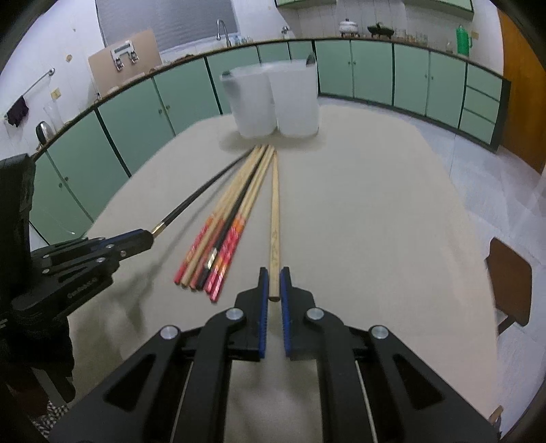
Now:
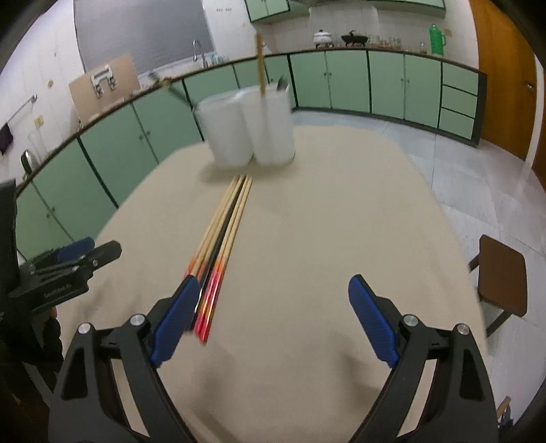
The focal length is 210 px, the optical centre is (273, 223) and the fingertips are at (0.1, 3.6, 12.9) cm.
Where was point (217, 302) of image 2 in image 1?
[232, 261]
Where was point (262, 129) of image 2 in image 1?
[288, 101]
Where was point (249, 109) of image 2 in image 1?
[277, 81]
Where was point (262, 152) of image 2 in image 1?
[286, 124]
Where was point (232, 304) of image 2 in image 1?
[248, 265]
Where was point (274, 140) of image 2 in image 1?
[299, 113]
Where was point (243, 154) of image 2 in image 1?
[267, 125]
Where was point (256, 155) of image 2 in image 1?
[280, 127]
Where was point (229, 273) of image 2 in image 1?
[247, 233]
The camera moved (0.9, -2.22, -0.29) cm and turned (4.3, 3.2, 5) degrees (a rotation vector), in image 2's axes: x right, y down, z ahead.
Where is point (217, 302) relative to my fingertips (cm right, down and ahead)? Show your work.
Same point in image 1: (232, 261)
Lens distortion: too large to triangulate
Estimated depth ≈ 18.1 cm
Right of the camera ≈ -5.3 cm
Down from the camera ≈ 7.4 cm
Offset = (right, down, depth) - fingertips = (-5.3, 7.4, 18.1) - (0.1, 3.6, 12.9) = (-5.4, 3.8, 5.2) cm
Between the fingers? no
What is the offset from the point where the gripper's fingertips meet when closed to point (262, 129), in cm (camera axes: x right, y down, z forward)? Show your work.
Same point in image 1: (288, 101)
Lens distortion: too large to triangulate
Estimated depth ≈ 29.2 cm
Right of the camera ≈ -1.7 cm
Down from the camera ≈ -14.1 cm
Offset = (right, down, depth) - fingertips = (-1.7, -14.1, 29.2) - (0.1, 3.6, 12.9) = (-1.8, -17.7, 16.3) cm
Between the fingers? no
